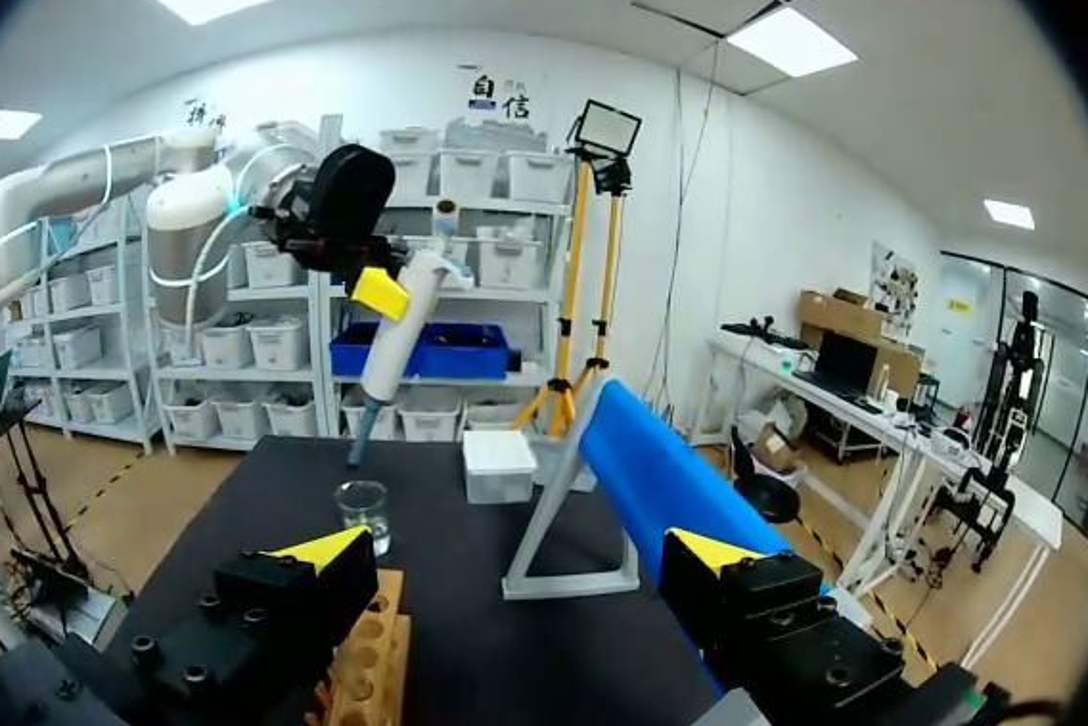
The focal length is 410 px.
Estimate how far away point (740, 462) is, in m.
1.287
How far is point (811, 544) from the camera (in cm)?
154.0
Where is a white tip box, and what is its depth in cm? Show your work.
Position in the image: (498, 464)
Edges: (464, 467), (537, 467)
Size in the image = 537 − 464 = 73 px
Physical size ≈ 10.8 cm
Depth = focal length × physical size ÷ size in the image = 410 × 10.8 ÷ 73 = 60.7 cm
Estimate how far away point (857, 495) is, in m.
1.935
